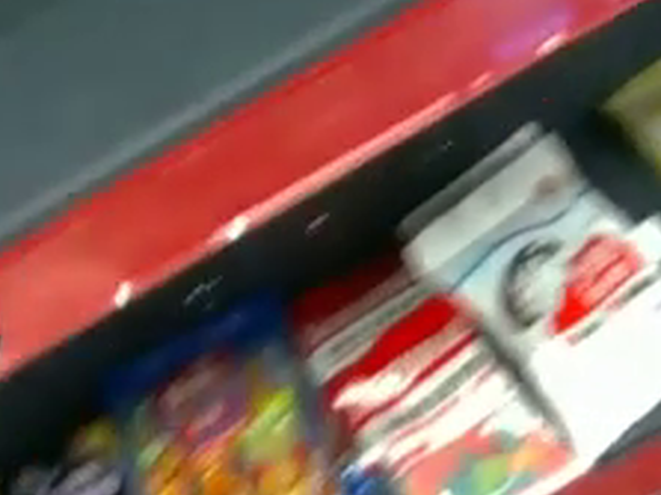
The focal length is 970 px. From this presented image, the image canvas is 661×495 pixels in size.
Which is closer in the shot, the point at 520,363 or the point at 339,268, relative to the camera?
the point at 520,363

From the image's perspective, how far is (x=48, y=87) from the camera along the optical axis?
1.412 ft

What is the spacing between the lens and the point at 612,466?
0.666 m

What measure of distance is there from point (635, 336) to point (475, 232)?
144 millimetres

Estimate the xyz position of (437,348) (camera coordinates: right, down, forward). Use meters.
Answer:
(0.078, 0.075, 0.716)

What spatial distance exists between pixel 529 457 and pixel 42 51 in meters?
0.419

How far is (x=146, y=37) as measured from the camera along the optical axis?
0.425 meters

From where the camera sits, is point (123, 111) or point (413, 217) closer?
point (123, 111)

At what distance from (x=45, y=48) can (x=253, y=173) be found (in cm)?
14.4

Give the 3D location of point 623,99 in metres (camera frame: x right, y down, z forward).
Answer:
(0.244, -0.120, 0.844)

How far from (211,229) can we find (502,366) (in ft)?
1.336

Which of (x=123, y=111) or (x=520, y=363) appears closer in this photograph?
(x=123, y=111)

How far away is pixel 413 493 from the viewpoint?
2.251 feet

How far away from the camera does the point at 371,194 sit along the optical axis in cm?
83.1

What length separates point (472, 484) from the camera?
67.6 cm

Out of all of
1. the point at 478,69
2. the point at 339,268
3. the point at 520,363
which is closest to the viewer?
the point at 478,69

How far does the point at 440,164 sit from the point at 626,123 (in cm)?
15.6

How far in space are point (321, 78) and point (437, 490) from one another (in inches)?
15.73

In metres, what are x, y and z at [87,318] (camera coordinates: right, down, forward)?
(-0.092, 0.028, 0.372)

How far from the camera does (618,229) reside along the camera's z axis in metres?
0.733

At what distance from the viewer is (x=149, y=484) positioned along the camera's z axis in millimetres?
748

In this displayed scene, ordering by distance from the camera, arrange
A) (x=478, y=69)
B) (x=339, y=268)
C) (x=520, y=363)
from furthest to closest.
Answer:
(x=339, y=268)
(x=520, y=363)
(x=478, y=69)

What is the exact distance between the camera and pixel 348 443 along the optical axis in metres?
0.730
